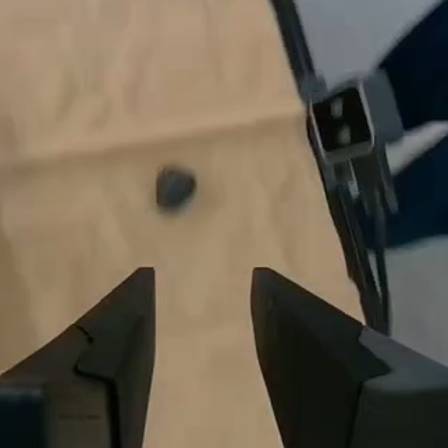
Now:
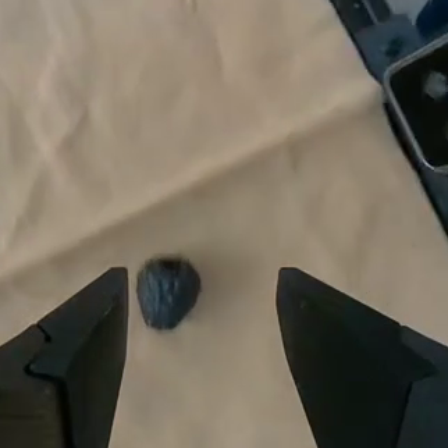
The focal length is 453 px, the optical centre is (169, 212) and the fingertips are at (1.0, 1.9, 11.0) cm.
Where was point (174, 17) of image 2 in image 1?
[201, 32]
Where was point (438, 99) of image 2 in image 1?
[336, 118]
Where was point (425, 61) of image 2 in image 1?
[334, 96]
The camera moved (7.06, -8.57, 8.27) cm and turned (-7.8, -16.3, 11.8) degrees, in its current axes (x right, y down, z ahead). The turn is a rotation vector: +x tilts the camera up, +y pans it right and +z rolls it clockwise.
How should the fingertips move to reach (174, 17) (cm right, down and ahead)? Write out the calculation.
Same point in image 1: (201, 32)
Lens distortion: small
With the camera's turn undone = (201, 32) rotated by (7.8, 16.3, -11.8) degrees = (293, -73)
Shift in x = 293 - 174 = 119 px
Pixels from centre = 293 - 169 = 124 px
Depth = (focal length * move right - pixels from centre * move ahead) / shift = (453 * 7.06 - 124 * 8.27) / 119 = (3198.18 - 1025.48) / 119 = 2172.7 / 119 = 18.3 cm
Right of the camera = (x - centre x) * depth / focal length = (174 - 169) * 18.3 / 453 = 0.2 cm
Down from the camera = (y - centre y) * depth / focal length = (17 - 212) * 18.3 / 453 = -7.9 cm
Offset = (right, down, depth) - fingertips = (0.2, -7.9, 18.3) - (1.0, 1.9, 11.0) = (-0.8, -9.8, 7.3) cm
Between the fingers? no
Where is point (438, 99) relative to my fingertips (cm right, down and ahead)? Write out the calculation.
Same point in image 1: (336, 118)
Lens distortion: small
With the camera's turn undone = (336, 118) rotated by (7.8, 16.3, -11.8) degrees = (480, -25)
Shift in y = -25 - 99 = -124 px
Pixels from centre = -25 - 212 = -237 px
Depth = (focal length * move down - pixels from centre * move ahead) / shift = (453 * (-8.57) - (-237) * 8.27) / (-124) = (-3882.21 - (-1959.99)) / (-124) = -1922.22 / (-124) = 15.5 cm
Right of the camera = (x - centre x) * depth / focal length = (438 - 169) * 15.5 / 453 = 9.2 cm
Down from the camera = (y - centre y) * depth / focal length = (99 - 212) * 15.5 / 453 = -3.9 cm
Offset = (right, down, depth) - fingertips = (9.2, -3.9, 15.5) - (1.0, 1.9, 11.0) = (8.2, -5.8, 4.5) cm
Between the fingers? no
